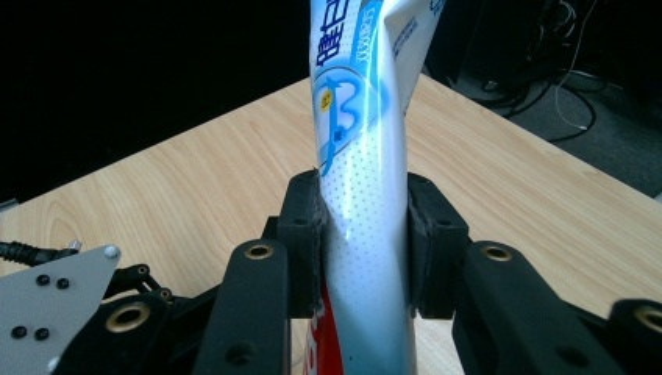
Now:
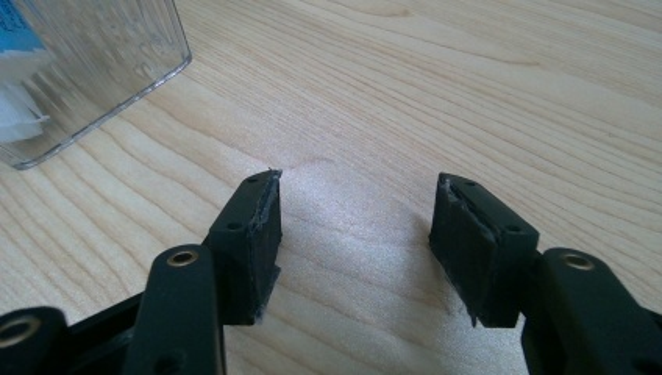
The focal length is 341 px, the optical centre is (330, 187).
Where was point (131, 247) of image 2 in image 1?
out of view
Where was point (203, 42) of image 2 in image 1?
out of view
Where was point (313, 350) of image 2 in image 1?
out of view
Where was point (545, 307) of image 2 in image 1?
on the gripper
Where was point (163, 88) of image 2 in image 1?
out of view
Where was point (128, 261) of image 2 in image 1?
out of view
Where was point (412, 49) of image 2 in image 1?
out of view
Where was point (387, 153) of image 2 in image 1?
out of view
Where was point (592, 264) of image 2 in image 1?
on the gripper
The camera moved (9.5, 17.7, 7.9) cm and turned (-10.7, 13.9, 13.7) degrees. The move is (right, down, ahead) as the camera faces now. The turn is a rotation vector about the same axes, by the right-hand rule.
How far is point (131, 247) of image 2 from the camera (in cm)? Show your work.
In image 1: out of view, so can't triangulate
Depth ≈ 10.7 cm
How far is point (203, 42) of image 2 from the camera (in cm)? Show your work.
In image 1: out of view, so can't triangulate
Depth ≈ 15.5 cm
